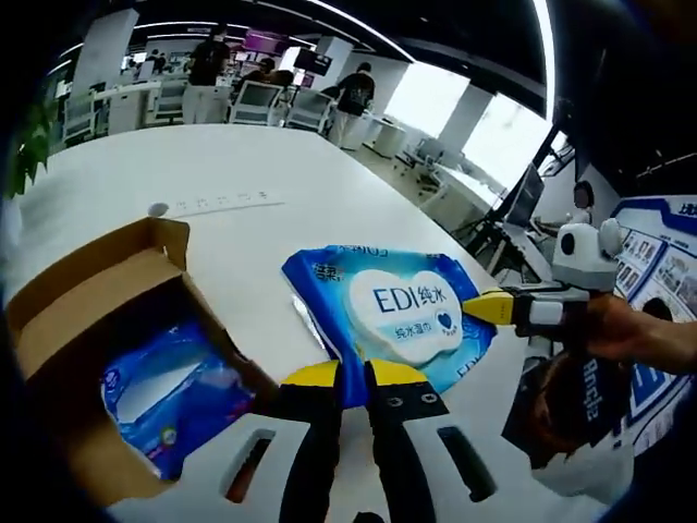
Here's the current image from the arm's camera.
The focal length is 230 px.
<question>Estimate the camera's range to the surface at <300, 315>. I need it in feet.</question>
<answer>roughly 0.9 feet</answer>
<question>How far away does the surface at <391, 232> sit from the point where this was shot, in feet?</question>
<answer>roughly 1.7 feet</answer>
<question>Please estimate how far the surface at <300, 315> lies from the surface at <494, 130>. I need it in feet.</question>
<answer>roughly 16.4 feet</answer>
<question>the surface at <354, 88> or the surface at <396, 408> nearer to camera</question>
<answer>the surface at <396, 408></answer>
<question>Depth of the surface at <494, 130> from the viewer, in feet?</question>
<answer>roughly 11.3 feet</answer>
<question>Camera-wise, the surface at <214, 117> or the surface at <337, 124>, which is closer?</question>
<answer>the surface at <214, 117></answer>
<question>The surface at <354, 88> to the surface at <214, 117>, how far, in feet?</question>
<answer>roughly 6.3 feet</answer>
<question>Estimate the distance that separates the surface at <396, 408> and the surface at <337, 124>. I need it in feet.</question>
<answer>roughly 11.8 feet</answer>
